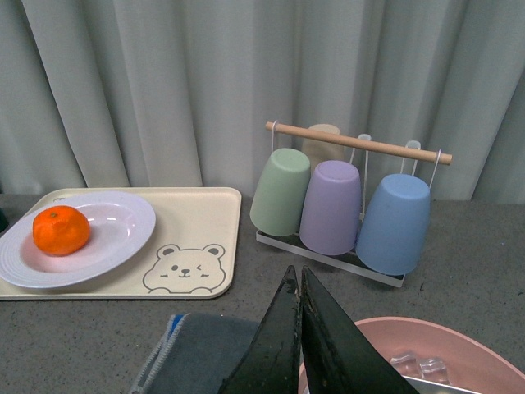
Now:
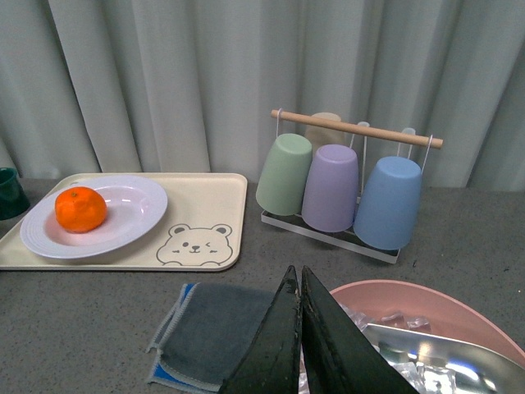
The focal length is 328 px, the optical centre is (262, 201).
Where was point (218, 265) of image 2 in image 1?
[210, 292]
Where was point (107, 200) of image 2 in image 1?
[90, 219]
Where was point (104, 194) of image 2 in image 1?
[87, 213]
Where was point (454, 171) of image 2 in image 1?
[458, 183]
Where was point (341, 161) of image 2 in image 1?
[342, 180]
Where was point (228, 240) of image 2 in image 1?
[220, 263]
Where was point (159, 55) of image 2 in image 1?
[145, 64]
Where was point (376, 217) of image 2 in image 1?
[381, 241]
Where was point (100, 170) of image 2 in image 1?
[85, 185]
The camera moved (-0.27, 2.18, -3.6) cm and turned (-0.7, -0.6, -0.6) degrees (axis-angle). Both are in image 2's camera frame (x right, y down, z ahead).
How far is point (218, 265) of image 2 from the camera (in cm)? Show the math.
Same point in image 1: (210, 292)
Lens distortion: small
With the camera's turn undone = (210, 292) rotated by (0.7, 0.6, 0.6) degrees = (213, 287)
Shift in y = 287 − 265 = 22 px
Pixels from centre = 287 − 201 = 86 px
Depth = (focal length × move down − pixels from centre × move ahead) ÷ shift = (328 × 2.18 − 86 × (-3.6)) ÷ 22 = (715.04 − (-309.6)) ÷ 22 = 1024.64 ÷ 22 = 46.6 cm
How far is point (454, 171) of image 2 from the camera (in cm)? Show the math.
Same point in image 1: (458, 183)
Lens distortion: small
With the camera's turn undone = (458, 183) rotated by (0.7, 0.6, 0.6) degrees = (463, 181)
Shift in y = 181 − 171 = 10 px
Pixels from centre = 181 − 201 = -20 px
Depth = (focal length × move down − pixels from centre × move ahead) ÷ shift = (328 × 2.18 − (-20) × (-3.6)) ÷ 10 = (715.04 − 72) ÷ 10 = 643.04 ÷ 10 = 64.3 cm
